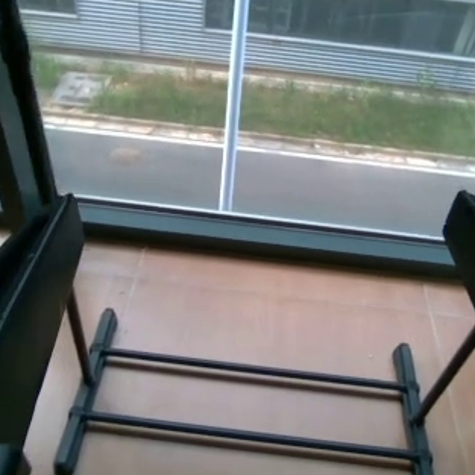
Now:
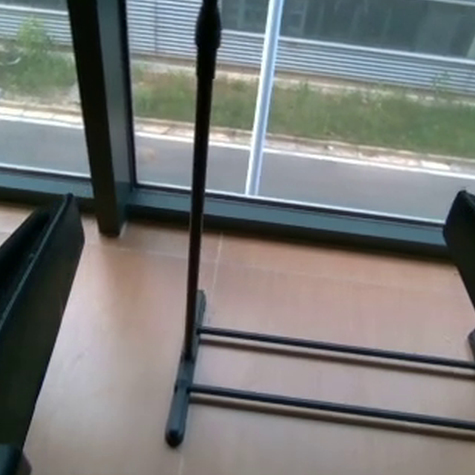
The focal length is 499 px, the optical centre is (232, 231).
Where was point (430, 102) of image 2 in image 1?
[416, 99]
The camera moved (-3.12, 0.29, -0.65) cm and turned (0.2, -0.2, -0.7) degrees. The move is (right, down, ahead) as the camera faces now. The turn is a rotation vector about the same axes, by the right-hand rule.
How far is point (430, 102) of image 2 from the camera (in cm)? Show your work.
Same point in image 1: (416, 99)
Lens distortion: small
With the camera's turn undone = (416, 99) rotated by (-0.2, 0.2, 0.7) degrees = (419, 103)
Disparity in x = 419 - 430 = -11 px
Pixels from centre = 419 - 232 = 187 px
Depth = (focal length * move right - pixels from centre * move ahead) / disparity = (499 * (-3.12) - 187 * (-0.65)) / (-11) = (-1556.88 - (-121.55)) / (-11) = -1435.33 / (-11) = 130.5 cm
